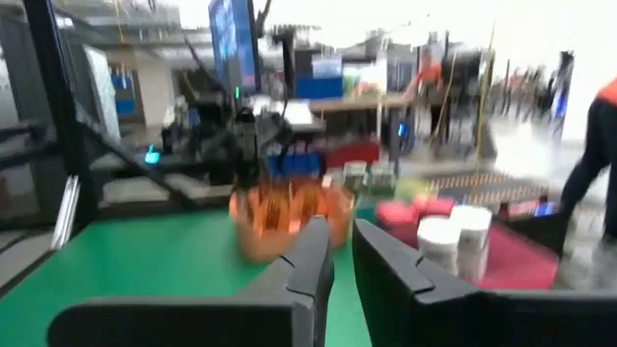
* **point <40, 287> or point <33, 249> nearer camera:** Point <40, 287>
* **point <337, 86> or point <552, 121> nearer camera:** Point <337, 86>
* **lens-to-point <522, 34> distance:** 477 cm
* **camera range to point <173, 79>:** 422 cm
